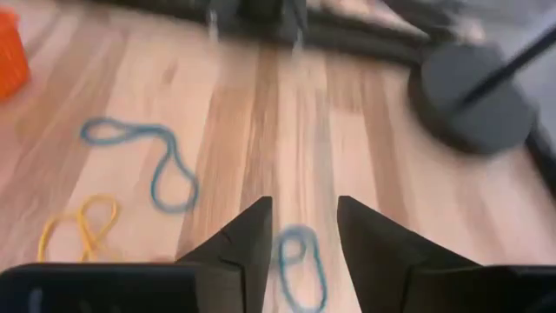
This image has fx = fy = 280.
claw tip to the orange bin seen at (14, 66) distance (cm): 28.8
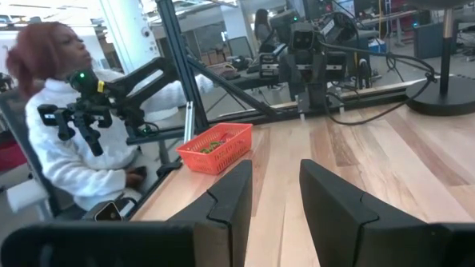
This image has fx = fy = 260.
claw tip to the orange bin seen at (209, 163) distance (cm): 42.4
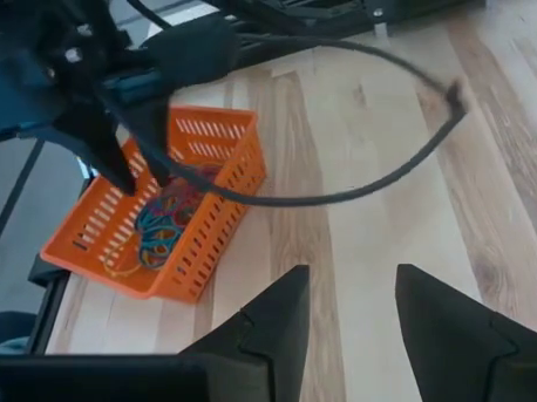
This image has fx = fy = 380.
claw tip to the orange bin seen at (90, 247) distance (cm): 26.1
